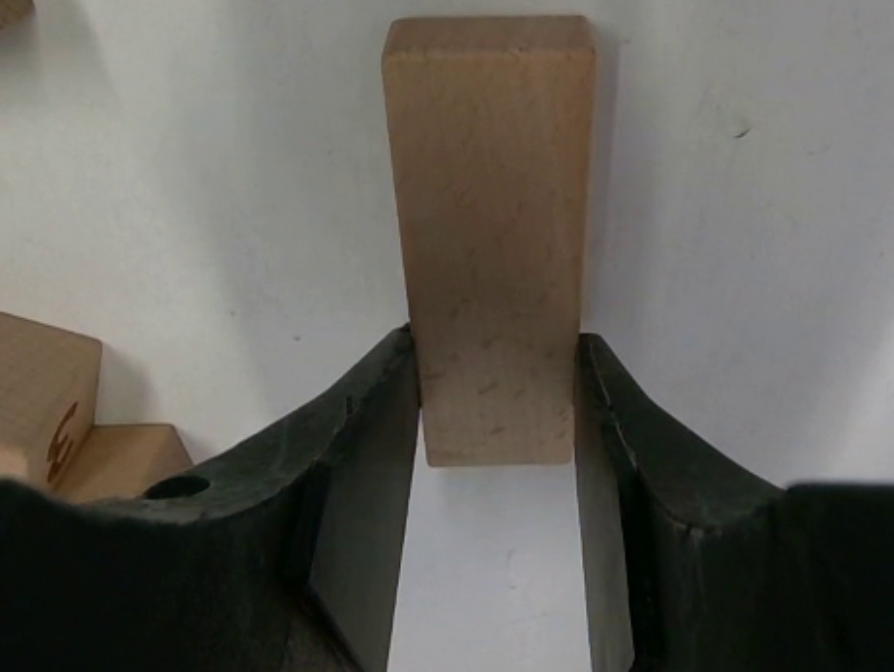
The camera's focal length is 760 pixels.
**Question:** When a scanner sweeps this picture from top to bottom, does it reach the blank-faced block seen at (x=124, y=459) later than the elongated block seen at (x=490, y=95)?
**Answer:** Yes

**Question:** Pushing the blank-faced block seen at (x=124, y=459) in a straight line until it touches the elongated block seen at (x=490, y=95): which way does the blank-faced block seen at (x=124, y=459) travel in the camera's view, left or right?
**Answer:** Right

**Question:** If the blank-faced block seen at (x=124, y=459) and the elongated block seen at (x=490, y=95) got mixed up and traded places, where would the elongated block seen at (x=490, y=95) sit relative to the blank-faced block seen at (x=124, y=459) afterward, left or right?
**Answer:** Left

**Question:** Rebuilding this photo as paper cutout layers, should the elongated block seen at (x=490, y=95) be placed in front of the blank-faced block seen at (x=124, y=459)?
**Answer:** Yes

